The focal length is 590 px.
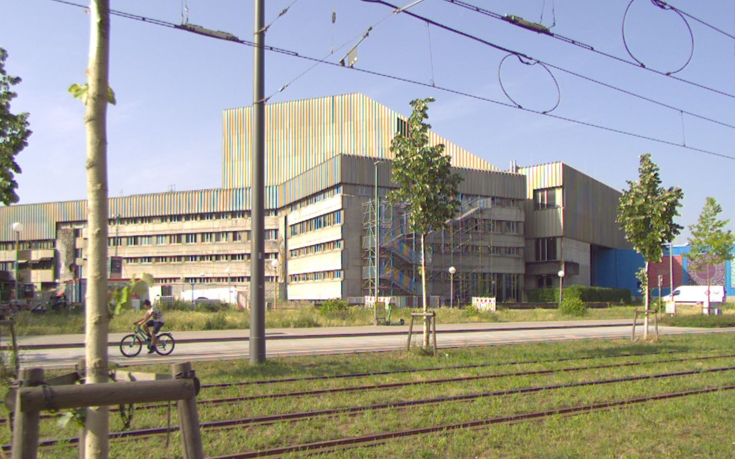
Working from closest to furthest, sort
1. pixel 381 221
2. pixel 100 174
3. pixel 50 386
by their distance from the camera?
pixel 100 174
pixel 50 386
pixel 381 221

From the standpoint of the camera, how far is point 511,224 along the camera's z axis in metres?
72.9

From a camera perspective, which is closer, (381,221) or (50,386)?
(50,386)

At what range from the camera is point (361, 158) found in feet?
207

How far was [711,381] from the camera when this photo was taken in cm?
1003

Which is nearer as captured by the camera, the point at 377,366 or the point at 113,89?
the point at 113,89

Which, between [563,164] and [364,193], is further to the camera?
[563,164]

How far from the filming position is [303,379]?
1004 centimetres

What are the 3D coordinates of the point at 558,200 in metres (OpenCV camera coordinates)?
(23.19, -3.23, 74.78)

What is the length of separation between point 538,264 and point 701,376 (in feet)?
213

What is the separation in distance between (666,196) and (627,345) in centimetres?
626

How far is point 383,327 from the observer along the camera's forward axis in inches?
1067

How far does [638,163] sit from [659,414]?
53.0 feet

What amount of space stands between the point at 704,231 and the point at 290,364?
37.2m

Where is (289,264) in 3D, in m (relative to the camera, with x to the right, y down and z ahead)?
(-9.80, 4.18, 73.38)

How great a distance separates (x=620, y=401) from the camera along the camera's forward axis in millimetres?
8292

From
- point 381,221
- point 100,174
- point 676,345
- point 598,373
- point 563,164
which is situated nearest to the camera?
point 100,174

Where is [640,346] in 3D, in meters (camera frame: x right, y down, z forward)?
(7.46, 3.10, 16.52)

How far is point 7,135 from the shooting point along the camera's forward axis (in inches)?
428

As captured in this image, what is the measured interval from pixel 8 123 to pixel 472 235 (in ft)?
201

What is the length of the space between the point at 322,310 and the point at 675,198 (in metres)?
18.6

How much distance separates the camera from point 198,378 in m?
9.57

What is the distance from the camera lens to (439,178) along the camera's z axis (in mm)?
16210
